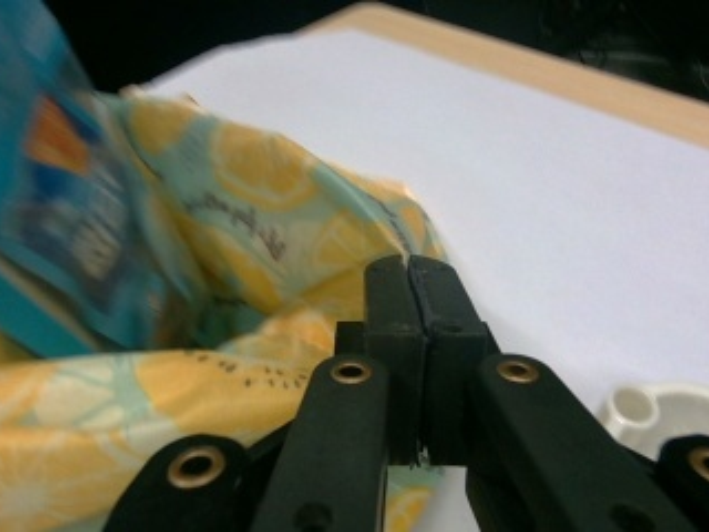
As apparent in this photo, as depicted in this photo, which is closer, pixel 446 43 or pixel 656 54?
pixel 446 43

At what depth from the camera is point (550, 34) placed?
4.927 ft

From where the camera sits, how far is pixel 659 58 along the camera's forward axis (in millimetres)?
1575

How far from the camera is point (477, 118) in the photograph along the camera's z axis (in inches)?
13.77

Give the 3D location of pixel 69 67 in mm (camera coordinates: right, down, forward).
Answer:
(-86, -60, 146)

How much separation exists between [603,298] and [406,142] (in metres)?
0.168

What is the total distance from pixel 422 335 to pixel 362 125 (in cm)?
30.1

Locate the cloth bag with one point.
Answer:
(253, 211)

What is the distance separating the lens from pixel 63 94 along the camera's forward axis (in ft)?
0.449

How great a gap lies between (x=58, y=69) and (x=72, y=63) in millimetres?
12

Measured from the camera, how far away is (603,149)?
1.027 feet

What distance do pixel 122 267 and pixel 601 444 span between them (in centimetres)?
13.8

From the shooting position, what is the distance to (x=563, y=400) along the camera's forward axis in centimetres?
6.3

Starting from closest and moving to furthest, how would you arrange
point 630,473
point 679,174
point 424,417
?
point 630,473 → point 424,417 → point 679,174

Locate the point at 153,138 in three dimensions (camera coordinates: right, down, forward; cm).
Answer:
(-7.1, -4.5, 17.2)

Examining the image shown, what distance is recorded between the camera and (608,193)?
285mm

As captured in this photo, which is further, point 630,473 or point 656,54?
point 656,54

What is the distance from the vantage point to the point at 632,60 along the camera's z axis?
1.611m
